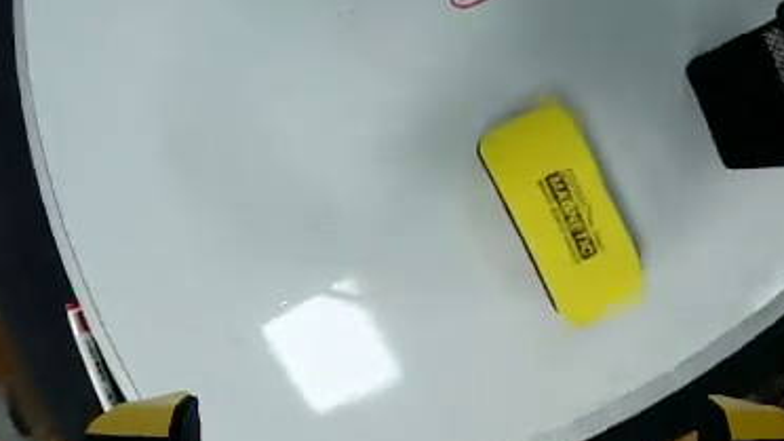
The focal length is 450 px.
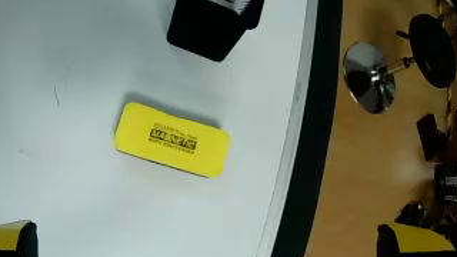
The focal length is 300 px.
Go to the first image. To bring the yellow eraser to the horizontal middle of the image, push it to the left.
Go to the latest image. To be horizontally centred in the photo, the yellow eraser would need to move right.
